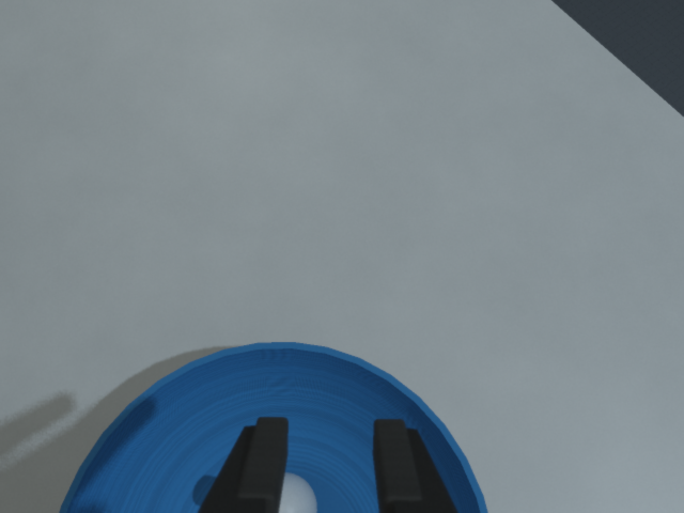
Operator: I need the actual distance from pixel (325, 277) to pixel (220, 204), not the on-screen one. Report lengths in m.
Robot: roughly 0.076 m
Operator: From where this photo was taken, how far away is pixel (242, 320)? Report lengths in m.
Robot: roughly 0.314 m
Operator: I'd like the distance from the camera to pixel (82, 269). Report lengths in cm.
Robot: roughly 32.6 cm
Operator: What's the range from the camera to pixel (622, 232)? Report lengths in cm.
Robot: roughly 32.9 cm
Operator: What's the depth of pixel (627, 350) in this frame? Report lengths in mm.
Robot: roughly 304 mm
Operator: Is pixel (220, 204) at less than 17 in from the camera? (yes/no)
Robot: yes
